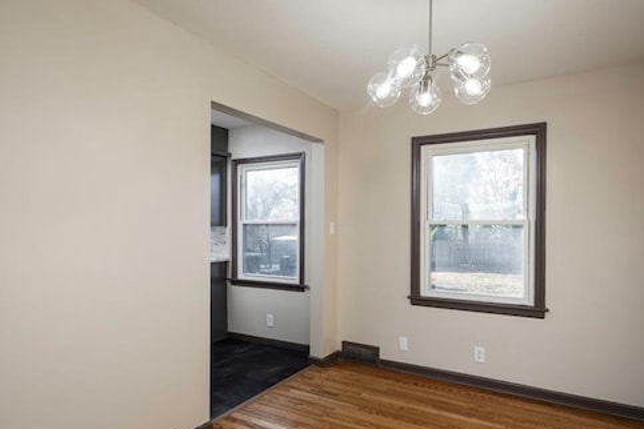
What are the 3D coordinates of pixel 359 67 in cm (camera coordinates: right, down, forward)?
(29, -114, 314)

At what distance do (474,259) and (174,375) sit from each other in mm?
2604

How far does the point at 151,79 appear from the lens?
7.81 feet

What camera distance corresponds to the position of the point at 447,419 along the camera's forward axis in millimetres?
2851

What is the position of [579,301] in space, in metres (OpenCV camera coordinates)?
(2.04, 0.69, 3.08)

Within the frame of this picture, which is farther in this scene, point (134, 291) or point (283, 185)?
point (283, 185)

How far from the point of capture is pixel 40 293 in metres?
1.85

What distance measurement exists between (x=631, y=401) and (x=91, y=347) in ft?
12.0

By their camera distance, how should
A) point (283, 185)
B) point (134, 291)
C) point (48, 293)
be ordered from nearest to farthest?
point (48, 293), point (134, 291), point (283, 185)

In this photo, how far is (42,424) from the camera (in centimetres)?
184

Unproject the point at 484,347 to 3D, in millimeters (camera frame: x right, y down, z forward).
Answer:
(1436, 1172, 3433)

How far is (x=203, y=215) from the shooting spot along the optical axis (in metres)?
2.72

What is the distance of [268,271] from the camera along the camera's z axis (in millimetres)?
4897

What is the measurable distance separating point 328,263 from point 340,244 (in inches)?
10.5

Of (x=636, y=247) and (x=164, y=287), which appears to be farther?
(x=636, y=247)

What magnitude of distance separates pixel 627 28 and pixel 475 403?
2.82 meters

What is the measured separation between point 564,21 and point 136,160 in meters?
2.65

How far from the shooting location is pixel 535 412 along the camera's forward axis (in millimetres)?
2962

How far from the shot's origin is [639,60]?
2910mm

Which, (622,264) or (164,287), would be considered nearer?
(164,287)

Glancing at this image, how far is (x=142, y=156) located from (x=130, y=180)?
163mm

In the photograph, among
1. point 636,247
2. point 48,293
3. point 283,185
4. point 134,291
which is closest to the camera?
point 48,293

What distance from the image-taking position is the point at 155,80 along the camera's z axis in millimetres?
2401
